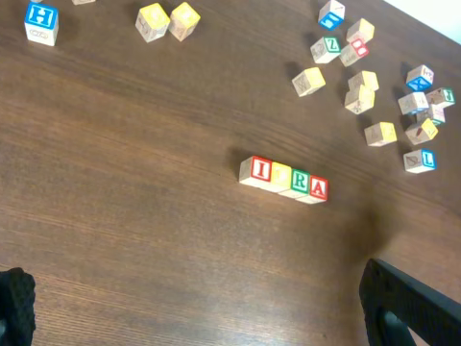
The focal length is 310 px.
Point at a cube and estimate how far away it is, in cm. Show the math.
Location: (307, 82)
Edge pixels: (295, 88), (321, 75)
Apparent size = sqrt((321 - 295)^2 + (88 - 75)^2) = 29 px
Physical size ≈ 4.3 cm
Depth = focal length * physical size / apparent size = 310 * 4.3 / 29 = 46.0 cm
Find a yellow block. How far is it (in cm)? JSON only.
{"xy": [156, 17], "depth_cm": 39.7}
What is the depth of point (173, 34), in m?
0.43
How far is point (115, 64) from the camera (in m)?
0.39
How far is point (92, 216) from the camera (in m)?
0.34
